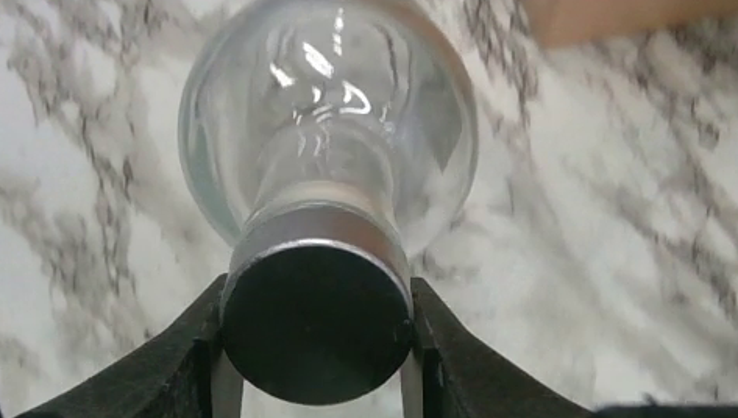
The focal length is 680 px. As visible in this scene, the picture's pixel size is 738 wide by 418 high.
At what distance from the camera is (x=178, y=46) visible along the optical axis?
1.210ft

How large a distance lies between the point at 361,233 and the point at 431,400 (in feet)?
0.114

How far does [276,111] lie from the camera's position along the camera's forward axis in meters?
0.163

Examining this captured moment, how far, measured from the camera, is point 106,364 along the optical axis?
1.010ft

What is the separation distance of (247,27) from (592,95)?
0.752ft

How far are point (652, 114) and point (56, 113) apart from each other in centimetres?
30.9

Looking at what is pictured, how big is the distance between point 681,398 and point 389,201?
208 mm

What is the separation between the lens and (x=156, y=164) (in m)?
0.343

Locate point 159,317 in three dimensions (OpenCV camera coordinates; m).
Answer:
(-0.098, 0.051, 0.314)

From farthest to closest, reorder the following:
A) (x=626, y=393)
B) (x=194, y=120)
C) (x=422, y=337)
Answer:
(x=626, y=393) → (x=194, y=120) → (x=422, y=337)

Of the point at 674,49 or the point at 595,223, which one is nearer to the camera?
the point at 595,223

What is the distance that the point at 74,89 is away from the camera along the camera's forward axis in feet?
1.190

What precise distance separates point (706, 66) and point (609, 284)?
0.425 feet

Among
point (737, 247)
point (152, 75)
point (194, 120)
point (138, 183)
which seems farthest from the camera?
point (152, 75)

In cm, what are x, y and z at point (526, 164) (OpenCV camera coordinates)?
(7.6, -2.2, 33.2)

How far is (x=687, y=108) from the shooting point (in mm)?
338

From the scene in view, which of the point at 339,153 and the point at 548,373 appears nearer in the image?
the point at 339,153

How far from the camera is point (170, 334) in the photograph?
108 millimetres

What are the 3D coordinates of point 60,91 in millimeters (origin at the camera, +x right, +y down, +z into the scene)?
(-168, -64, 363)

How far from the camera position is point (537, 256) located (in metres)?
0.315

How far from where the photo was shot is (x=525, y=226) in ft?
1.052

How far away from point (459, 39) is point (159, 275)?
0.640 feet

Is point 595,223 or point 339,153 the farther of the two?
point 595,223
